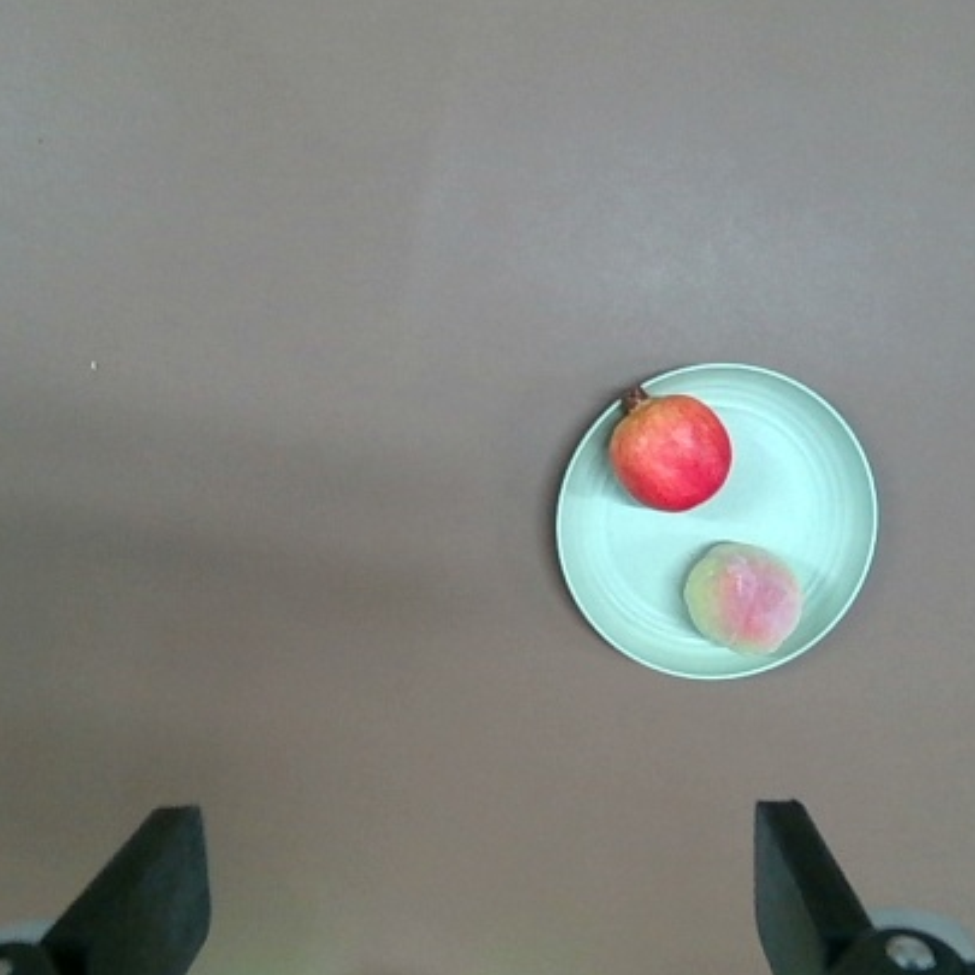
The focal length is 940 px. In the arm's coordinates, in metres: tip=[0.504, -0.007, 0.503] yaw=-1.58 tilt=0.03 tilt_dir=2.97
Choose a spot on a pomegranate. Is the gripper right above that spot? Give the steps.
Pomegranate: pixel (668, 451)
Where the gripper would land: (523, 464)
Error right in the picture ≈ 0.093 m
Error up in the picture ≈ 0.016 m
Picture right, in the arm's axes = (cos(yaw), sin(yaw)) = (cos(-1.58), sin(-1.58)) = (-0.009, -1.000)
Picture up, in the arm's axes = (-sin(yaw), cos(yaw)) = (1.000, -0.009)
Move = error right × picture right + error up × picture up = 0.093 × (-0.009, -1.000) + 0.016 × (1.000, -0.009) = (0.015, -0.093) m
Target = tip + move = (0.504, -0.007) + (0.015, -0.093) = (0.519, -0.100) m
Length of the move = √(0.015² + (-0.093)²) = 0.094 m
Lined up (within 0.02 m)? 0.094 ≥ 0.02, so no
